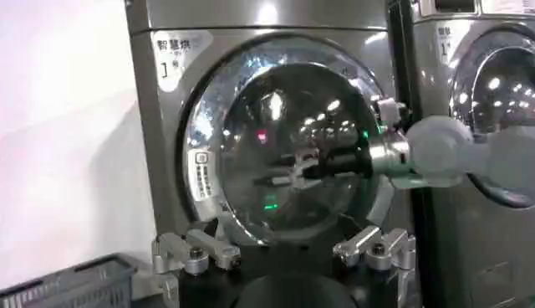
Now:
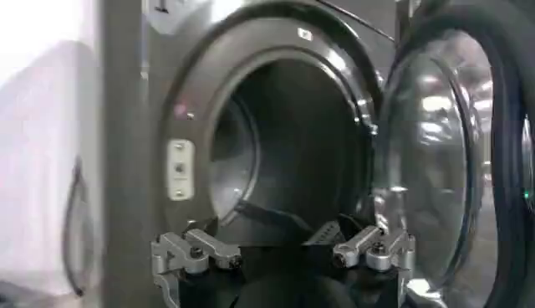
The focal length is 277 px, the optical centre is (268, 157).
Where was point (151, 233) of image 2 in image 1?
[180, 220]
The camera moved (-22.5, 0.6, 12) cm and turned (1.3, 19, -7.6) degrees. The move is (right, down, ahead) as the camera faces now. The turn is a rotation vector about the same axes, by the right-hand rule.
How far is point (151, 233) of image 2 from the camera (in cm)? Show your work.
Match in image 1: (180, 220)
Lens distortion: small
With the camera's turn undone = (180, 220) rotated by (-1.3, -19, 7.6) degrees = (51, 218)
Shift in x = 51 - 151 = -100 px
Pixels from centre = 51 - 268 = -217 px
Depth = (focal length · move right - pixels from centre · move ahead) / shift = (277 · (-22.5) - (-217) · 12) / (-100) = (-6232.5 - (-2604)) / (-100) = -3628.5 / (-100) = 36.3 cm
